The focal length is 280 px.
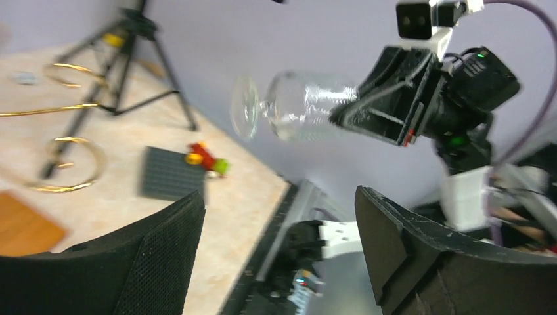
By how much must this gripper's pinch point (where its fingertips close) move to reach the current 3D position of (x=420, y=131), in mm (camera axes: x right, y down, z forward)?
(146, -47, 153)

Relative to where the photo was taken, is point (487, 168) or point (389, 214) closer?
point (389, 214)

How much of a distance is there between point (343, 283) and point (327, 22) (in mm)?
657

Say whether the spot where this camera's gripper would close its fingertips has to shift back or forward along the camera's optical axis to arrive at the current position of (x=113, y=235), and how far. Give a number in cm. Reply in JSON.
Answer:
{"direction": "back", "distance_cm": 6.2}

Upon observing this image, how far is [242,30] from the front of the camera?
29.09 inches

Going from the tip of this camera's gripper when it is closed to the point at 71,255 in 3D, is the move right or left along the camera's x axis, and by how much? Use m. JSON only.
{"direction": "left", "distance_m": 0.047}

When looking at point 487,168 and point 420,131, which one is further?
point 487,168

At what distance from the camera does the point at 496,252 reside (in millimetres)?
63

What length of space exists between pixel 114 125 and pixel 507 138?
926 mm

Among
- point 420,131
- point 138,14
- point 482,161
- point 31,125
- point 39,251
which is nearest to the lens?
point 420,131

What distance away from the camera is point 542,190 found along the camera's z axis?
2.469 ft

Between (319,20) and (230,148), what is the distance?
41.7 centimetres

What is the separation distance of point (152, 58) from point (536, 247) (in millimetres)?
1254

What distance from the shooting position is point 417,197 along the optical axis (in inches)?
32.43

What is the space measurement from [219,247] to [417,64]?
52.2 cm

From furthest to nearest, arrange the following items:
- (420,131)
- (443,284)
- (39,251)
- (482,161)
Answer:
1. (39,251)
2. (482,161)
3. (420,131)
4. (443,284)

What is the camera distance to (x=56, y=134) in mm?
576

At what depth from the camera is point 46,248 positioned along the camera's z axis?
43.9cm

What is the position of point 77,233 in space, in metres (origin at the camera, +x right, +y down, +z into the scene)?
(-0.357, 0.132, 0.488)

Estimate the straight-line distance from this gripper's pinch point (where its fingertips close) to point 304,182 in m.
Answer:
0.769

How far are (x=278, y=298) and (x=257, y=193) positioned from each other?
0.273m

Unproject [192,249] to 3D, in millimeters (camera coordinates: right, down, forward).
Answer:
(-40, 40, 125)

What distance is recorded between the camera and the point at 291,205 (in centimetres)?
82.6

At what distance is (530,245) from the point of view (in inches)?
31.49

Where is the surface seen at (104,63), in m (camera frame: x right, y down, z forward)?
(-0.488, -0.257, 0.766)

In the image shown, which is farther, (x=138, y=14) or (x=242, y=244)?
(x=242, y=244)

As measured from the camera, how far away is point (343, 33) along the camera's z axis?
662 millimetres
